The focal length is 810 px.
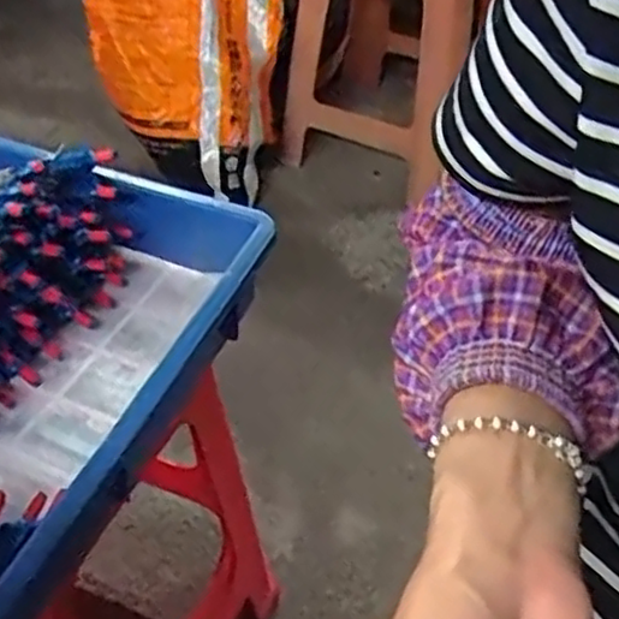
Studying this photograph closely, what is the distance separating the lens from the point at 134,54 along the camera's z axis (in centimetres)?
133.1

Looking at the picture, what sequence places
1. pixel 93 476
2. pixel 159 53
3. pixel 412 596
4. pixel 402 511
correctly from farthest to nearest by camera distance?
pixel 159 53 → pixel 402 511 → pixel 93 476 → pixel 412 596

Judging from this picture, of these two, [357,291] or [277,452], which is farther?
[357,291]

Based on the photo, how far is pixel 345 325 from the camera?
1.303 meters

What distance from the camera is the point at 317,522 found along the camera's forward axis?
1.020 meters

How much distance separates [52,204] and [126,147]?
134.5 centimetres

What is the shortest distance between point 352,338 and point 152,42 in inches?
23.16

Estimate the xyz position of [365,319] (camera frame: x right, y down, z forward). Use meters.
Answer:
(0.090, 0.015, 1.295)

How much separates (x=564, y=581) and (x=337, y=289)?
110.9cm

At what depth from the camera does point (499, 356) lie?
1.120 feet

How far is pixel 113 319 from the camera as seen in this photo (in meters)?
0.607

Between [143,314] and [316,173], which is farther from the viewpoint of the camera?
[316,173]

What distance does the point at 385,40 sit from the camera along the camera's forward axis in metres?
1.627

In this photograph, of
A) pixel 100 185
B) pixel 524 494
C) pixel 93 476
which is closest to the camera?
pixel 524 494

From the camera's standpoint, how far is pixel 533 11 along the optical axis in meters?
0.293

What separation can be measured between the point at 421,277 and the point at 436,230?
0.027 meters

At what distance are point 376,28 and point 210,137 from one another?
18.47 inches

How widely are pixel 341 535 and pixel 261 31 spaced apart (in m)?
0.833

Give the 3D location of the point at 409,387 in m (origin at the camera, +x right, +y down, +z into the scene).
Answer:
(0.048, 0.037, 0.391)

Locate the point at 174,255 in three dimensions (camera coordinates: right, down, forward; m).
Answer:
(-0.100, -0.040, 0.607)

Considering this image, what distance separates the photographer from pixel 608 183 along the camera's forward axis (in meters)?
0.282

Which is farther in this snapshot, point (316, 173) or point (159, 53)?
point (316, 173)

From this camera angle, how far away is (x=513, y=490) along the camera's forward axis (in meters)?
0.286
